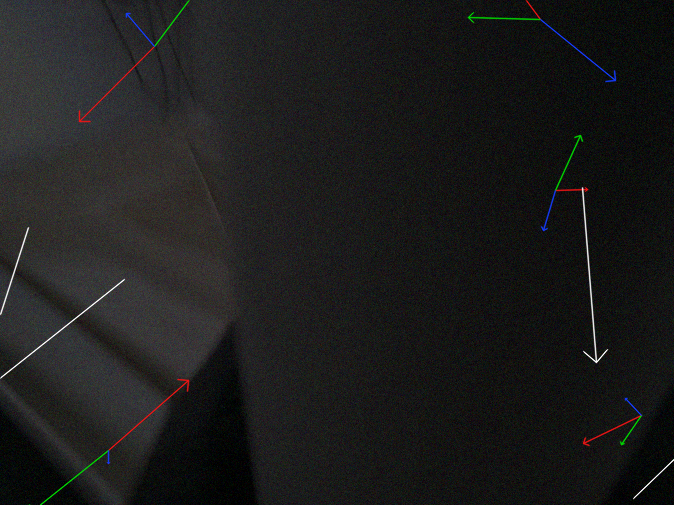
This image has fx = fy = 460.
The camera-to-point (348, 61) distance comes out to 4.4 centimetres.
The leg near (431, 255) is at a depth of 4.9 centimetres.
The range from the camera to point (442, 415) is 5.8 centimetres.
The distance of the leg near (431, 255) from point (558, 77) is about 2.1 centimetres.
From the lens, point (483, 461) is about 6.2 centimetres away.
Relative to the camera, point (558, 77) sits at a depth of 4.1 centimetres.
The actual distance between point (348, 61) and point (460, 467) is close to 5.4 centimetres.
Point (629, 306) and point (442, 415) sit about 2.6 centimetres from each other.
